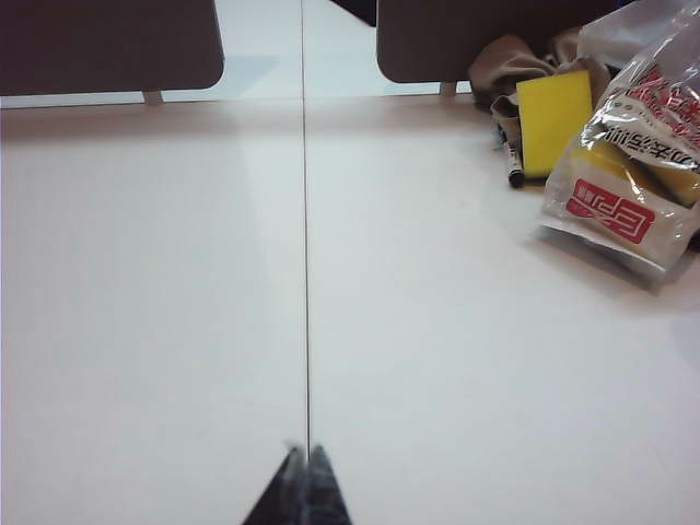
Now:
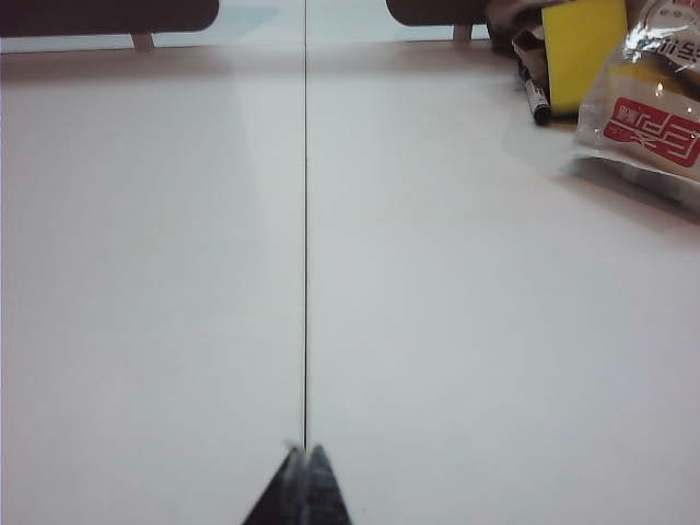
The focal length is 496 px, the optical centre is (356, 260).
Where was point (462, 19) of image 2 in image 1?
[447, 79]
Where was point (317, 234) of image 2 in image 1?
[318, 301]
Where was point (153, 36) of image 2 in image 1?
[162, 93]
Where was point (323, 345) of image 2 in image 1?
[324, 408]
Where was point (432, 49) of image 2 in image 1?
[420, 105]
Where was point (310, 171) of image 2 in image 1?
[310, 236]
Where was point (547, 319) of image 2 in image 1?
[512, 384]
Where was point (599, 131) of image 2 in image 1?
[563, 205]
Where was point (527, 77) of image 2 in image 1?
[505, 139]
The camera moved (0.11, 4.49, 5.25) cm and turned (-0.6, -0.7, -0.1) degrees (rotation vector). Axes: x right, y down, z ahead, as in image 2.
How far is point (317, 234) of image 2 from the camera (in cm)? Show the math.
In image 1: (318, 301)
Lens distortion: small
Without the rotation = (318, 301) rotated by (0.6, 0.7, 0.1) degrees = (324, 296)
Disparity in y = 296 - 234 = 62 px
Pixels from centre = 296 - 260 = 36 px
Depth = (focal length · move down - pixels from centre · move ahead) / disparity = (496 · 4.49 - 36 · 5.25) / 62 = (2227.04 - 189) / 62 = 2038.04 / 62 = 32.9 cm
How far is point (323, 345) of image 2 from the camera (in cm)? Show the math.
In image 1: (324, 408)
Lens distortion: small
Without the rotation = (324, 408) rotated by (0.6, 0.7, 0.1) degrees = (330, 402)
Disparity in y = 402 - 345 = 57 px
Pixels from centre = 402 - 260 = 142 px
Depth = (focal length · move down - pixels from centre · move ahead) / disparity = (496 · 4.49 - 142 · 5.25) / 57 = (2227.04 - 745.5) / 57 = 1481.54 / 57 = 26.0 cm
